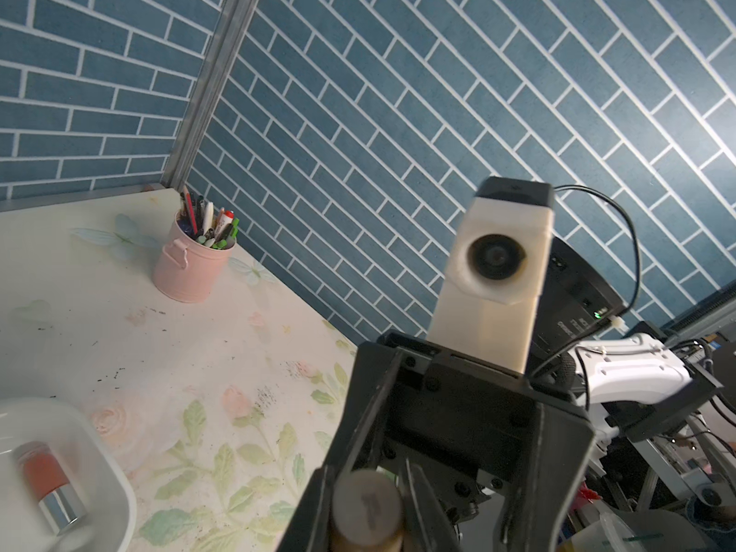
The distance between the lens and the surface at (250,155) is 693 mm.
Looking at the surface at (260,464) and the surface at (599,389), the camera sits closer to the surface at (599,389).
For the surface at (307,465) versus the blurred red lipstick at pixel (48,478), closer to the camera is the blurred red lipstick at pixel (48,478).
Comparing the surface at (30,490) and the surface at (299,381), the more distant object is the surface at (299,381).
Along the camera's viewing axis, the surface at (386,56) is 584 mm out.
